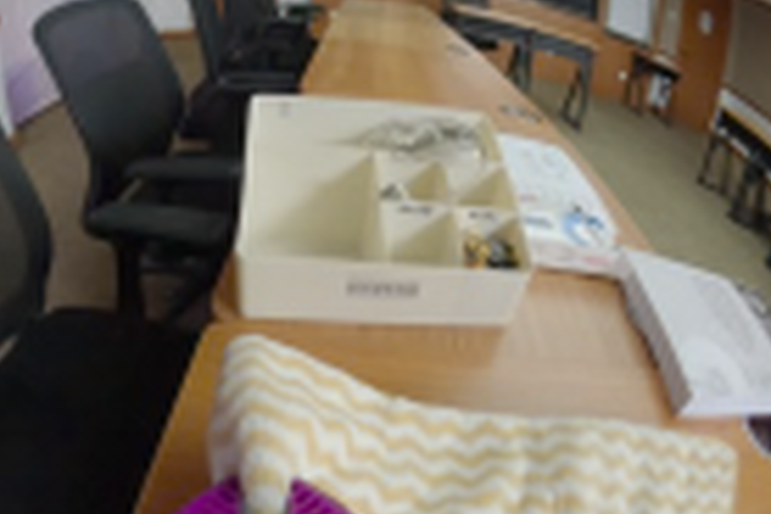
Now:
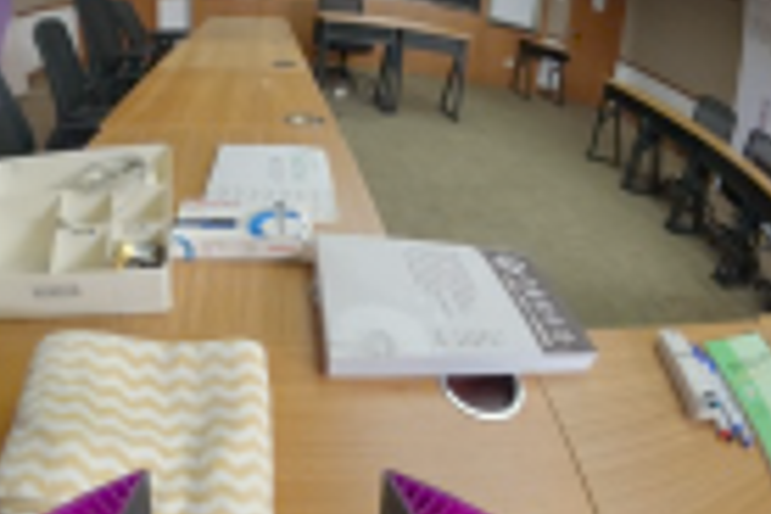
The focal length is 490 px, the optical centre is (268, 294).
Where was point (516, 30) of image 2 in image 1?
[631, 44]
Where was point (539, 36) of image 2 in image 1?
[651, 52]
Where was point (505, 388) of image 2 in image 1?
[770, 427]
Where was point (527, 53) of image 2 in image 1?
[640, 68]
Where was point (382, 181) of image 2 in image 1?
hidden
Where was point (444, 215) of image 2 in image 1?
hidden
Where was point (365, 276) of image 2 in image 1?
[681, 304]
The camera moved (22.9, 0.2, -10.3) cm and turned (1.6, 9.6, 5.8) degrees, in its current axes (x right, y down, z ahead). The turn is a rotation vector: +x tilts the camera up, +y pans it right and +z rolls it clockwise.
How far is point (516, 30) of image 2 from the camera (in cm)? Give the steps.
Same point in image 1: (631, 44)
Lens distortion: too large to triangulate
Estimated depth ≈ 481.7 cm
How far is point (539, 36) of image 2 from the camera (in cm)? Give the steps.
Same point in image 1: (651, 52)
Lens distortion: too large to triangulate
Estimated depth ≈ 485.9 cm
